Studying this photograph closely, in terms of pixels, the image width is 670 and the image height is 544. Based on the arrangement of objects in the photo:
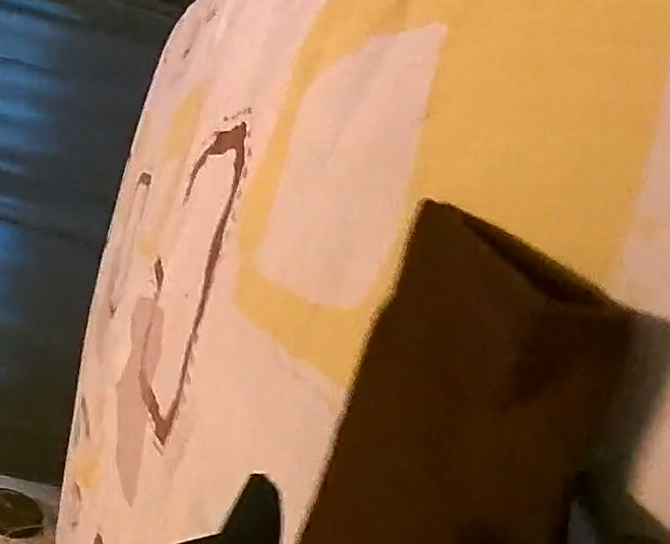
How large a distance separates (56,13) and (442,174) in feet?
10.31

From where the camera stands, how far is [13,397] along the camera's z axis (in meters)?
2.81

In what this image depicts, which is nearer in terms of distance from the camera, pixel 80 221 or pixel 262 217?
pixel 262 217

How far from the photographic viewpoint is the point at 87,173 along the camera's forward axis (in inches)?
111.85

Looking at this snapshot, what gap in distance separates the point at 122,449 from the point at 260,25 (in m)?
0.34

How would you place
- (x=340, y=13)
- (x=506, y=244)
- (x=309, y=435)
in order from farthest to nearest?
(x=340, y=13), (x=309, y=435), (x=506, y=244)

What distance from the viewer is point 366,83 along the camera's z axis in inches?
8.79

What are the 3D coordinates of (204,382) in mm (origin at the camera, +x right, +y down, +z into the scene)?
(-67, 55, 312)

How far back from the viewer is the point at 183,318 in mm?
379

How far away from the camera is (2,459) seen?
2806 millimetres

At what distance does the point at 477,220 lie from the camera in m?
0.14

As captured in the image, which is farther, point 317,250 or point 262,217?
point 262,217

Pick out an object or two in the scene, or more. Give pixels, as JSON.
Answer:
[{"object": "brown sleeve", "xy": [466, 434]}]

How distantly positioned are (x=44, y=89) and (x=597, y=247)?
311.8 cm

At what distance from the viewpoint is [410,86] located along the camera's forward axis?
192 millimetres

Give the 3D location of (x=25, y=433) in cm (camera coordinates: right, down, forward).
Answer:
(-160.4, 77.8, 284.9)

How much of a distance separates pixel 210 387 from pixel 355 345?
0.14 metres

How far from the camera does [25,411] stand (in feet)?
9.32
